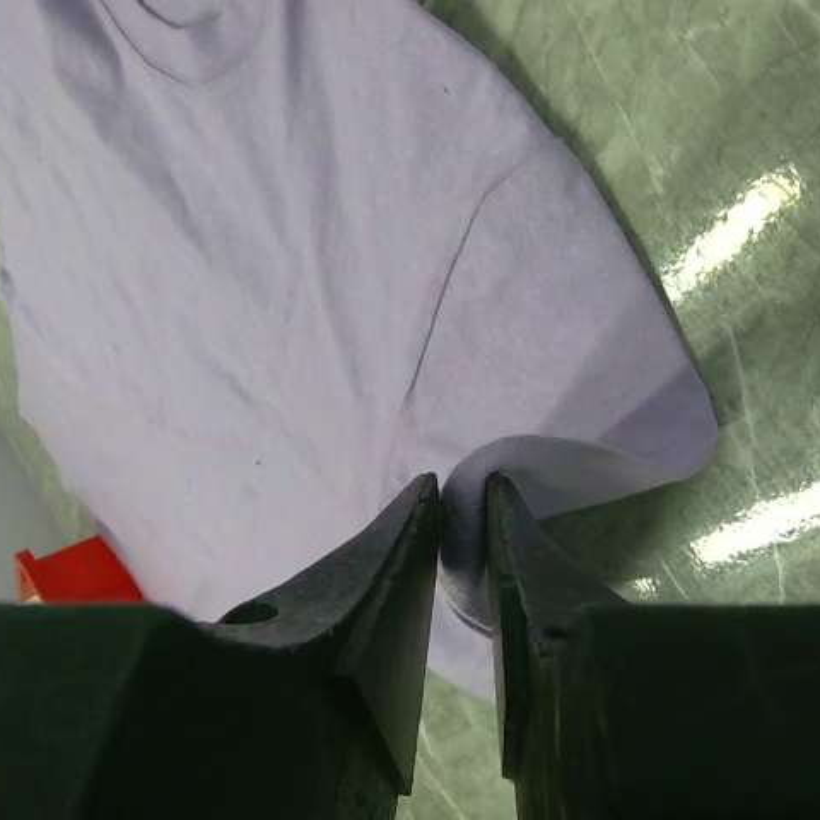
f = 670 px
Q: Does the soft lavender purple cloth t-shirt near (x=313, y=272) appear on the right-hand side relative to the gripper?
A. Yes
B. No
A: B. No
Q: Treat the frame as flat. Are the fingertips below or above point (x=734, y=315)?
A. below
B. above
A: A. below
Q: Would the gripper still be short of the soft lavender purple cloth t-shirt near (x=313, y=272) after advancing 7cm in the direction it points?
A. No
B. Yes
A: B. Yes
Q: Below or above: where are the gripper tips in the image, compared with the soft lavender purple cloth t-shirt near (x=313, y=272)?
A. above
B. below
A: B. below
